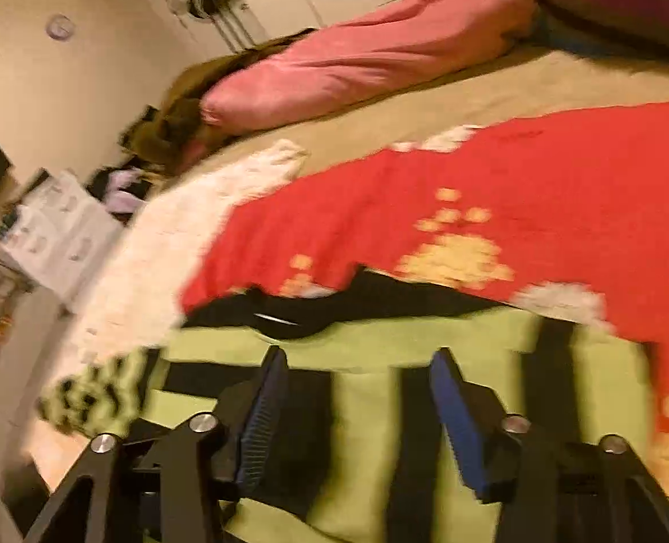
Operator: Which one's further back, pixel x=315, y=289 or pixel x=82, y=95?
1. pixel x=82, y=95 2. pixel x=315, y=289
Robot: 1.
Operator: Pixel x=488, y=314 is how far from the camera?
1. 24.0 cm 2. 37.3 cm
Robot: 1.
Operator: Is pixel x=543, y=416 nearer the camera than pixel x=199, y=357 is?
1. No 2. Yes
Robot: 2.
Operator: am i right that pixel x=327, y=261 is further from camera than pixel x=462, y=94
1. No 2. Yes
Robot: 1.
